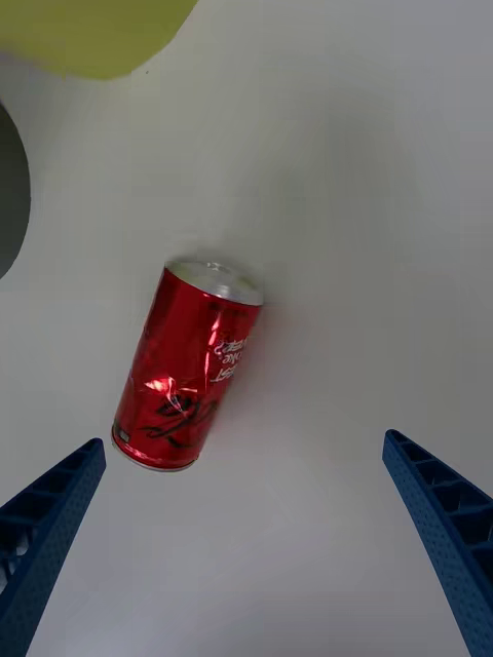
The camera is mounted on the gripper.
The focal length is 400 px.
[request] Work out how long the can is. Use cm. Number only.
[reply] 11.6
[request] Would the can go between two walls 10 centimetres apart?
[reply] Yes
